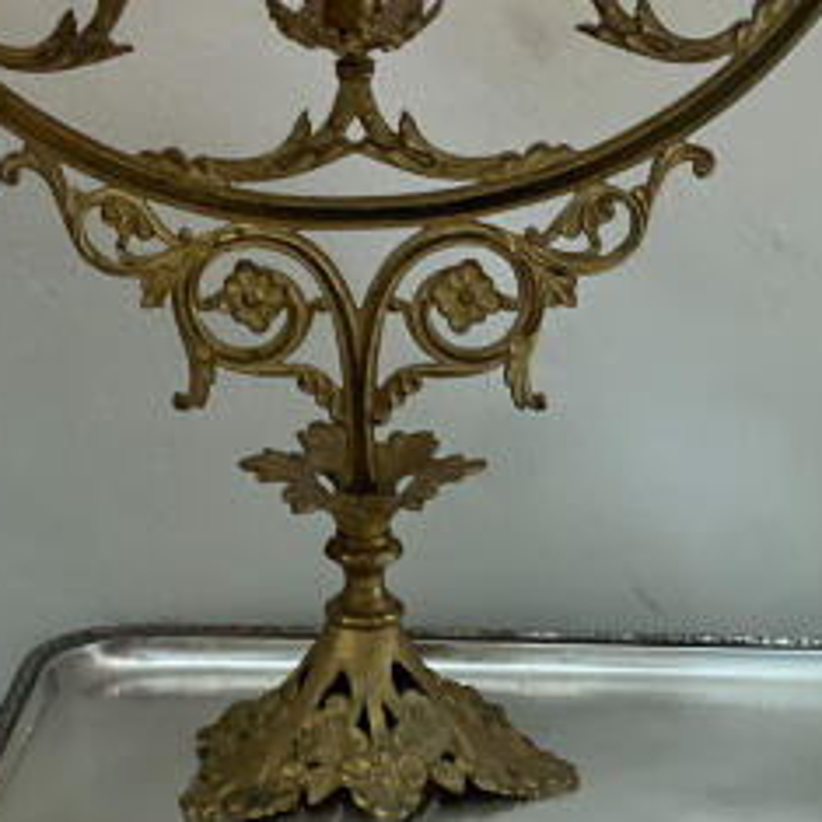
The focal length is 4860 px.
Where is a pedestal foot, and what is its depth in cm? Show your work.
Position in the image: (365, 739)
Opposite edges: (197, 746), (561, 757)
Apparent span = sqrt((561 - 197)^2 + (757 - 746)^2) = 364 px
Actual span ≈ 13.1 cm
Distance from the camera = focal length * actual span / apparent span = 4860 * 13.1 / 364 = 174.9 cm
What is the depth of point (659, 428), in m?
1.921
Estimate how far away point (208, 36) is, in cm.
191.3
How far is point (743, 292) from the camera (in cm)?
191.0
